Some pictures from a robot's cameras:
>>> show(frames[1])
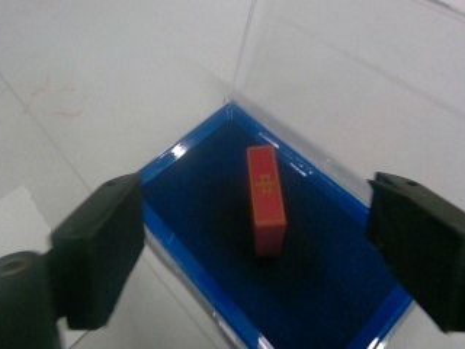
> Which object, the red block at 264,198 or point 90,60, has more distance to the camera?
Point 90,60
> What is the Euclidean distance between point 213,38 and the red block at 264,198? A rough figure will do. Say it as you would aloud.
Seventeen centimetres
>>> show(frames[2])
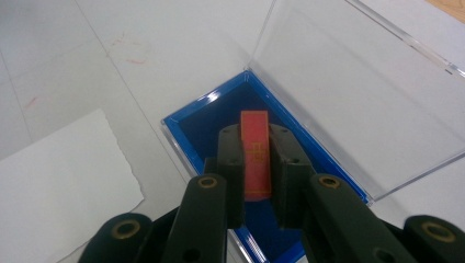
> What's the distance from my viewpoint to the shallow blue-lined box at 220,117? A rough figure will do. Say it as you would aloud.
Eighteen centimetres
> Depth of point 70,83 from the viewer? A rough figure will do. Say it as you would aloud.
Twenty-three centimetres
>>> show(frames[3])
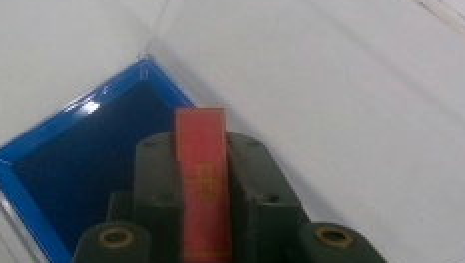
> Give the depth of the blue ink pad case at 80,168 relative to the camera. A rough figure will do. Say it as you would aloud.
Sixteen centimetres
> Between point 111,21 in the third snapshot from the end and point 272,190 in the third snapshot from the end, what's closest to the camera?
Point 272,190 in the third snapshot from the end
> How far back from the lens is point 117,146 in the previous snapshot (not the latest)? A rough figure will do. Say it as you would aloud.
Twenty centimetres
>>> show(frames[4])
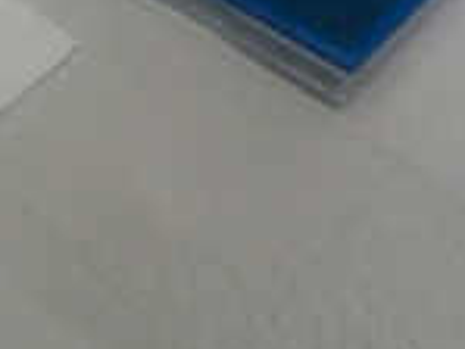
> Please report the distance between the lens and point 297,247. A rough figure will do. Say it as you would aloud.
Twenty-one centimetres
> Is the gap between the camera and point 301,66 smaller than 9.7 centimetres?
No
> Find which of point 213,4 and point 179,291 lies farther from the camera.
Point 213,4
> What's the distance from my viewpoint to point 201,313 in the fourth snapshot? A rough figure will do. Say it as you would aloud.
Twenty centimetres
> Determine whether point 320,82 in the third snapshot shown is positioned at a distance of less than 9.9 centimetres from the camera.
No
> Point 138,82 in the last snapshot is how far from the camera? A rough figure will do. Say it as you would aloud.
Twenty-four centimetres
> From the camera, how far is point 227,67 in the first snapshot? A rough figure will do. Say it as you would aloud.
Twenty-three centimetres
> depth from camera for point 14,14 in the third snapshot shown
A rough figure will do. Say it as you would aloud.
Twenty-one centimetres
